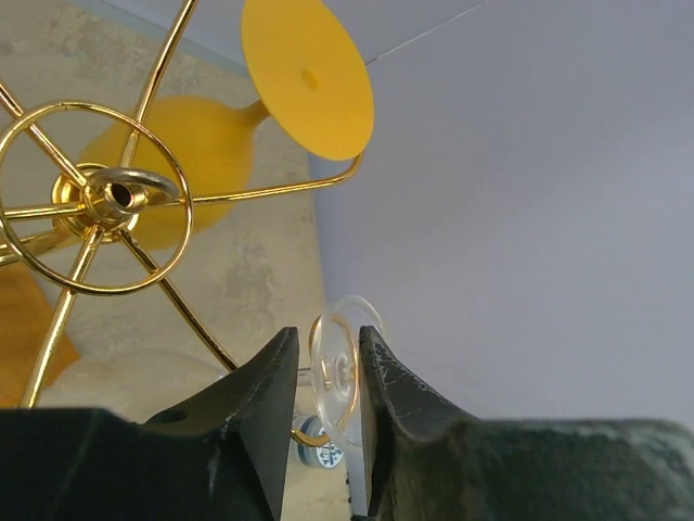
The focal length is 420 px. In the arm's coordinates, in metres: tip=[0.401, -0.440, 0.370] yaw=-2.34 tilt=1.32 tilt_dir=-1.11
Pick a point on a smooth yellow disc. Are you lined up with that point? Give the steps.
Smooth yellow disc: pixel (305, 64)
Where the gripper would land, going straight down: (16, 374)
Offset right in the picture ≈ -0.015 m (measured in the arm's xy plane; from this camera angle, the point appears right of the landing spot)
Offset up in the picture ≈ 0.109 m
Picture right, in the arm's axes = (cos(yaw), sin(yaw)) = (cos(-2.34), sin(-2.34)) = (-0.696, -0.718)
Picture up, in the arm's axes = (-sin(yaw), cos(yaw)) = (0.718, -0.696)
Move = offset right × picture right + offset up × picture up = -0.015 × (-0.696, -0.718) + 0.109 × (0.718, -0.696) = (0.089, -0.065) m
Target = tip + move = (0.401, -0.440) + (0.089, -0.065) = (0.490, -0.505) m
Length of the move = √(0.089² + (-0.065)²) = 0.110 m
Lined up (within 0.02 m)? 0.110 ≥ 0.02, so no
